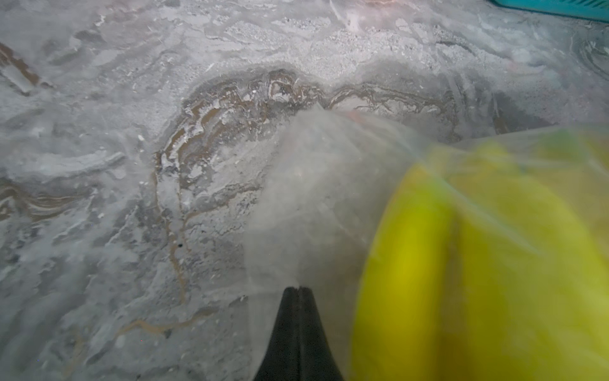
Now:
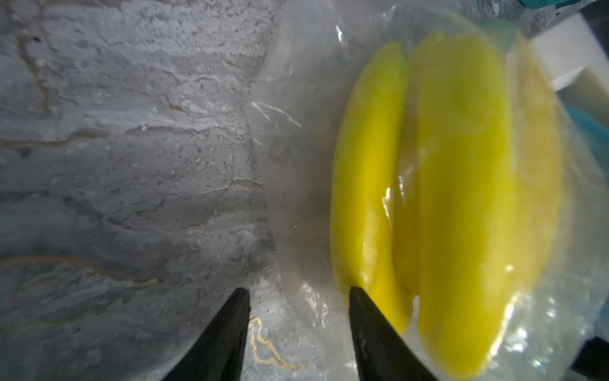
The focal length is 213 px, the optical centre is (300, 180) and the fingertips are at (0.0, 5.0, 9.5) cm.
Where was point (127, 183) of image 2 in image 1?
[229, 352]
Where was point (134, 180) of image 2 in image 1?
[234, 348]
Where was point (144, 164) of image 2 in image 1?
[241, 332]
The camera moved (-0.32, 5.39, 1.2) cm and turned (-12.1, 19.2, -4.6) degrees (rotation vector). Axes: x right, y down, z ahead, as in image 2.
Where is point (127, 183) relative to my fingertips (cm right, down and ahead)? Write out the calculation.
In image 1: (229, 352)
Lens distortion: small, but non-square pixels can throw off triangulation
Depth: about 9.3 cm
Right of the camera = (x - centre x) * depth / focal length = (127 - 300) * 9.3 / 213 = -7.6 cm
Down from the camera = (y - centre y) * depth / focal length = (183 - 180) * 9.3 / 213 = 0.1 cm
From the fingertips = (right, down, depth) - fingertips = (-7.6, 0.1, 9.3) - (0.0, 5.0, 9.5) = (-7.6, -4.9, -0.2) cm
If I closed now, would that point be between the fingertips? no
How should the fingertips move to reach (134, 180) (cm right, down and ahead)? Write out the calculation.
In image 1: (234, 348)
Lens distortion: small, but non-square pixels can throw off triangulation
Depth: about 9.4 cm
Right of the camera = (x - centre x) * depth / focal length = (134 - 300) * 9.4 / 213 = -7.3 cm
Down from the camera = (y - centre y) * depth / focal length = (180 - 180) * 9.4 / 213 = 0.0 cm
From the fingertips = (right, down, depth) - fingertips = (-7.3, 0.0, 9.4) - (0.0, 5.0, 9.5) = (-7.3, -5.0, -0.1) cm
If I closed now, would that point be between the fingertips? no
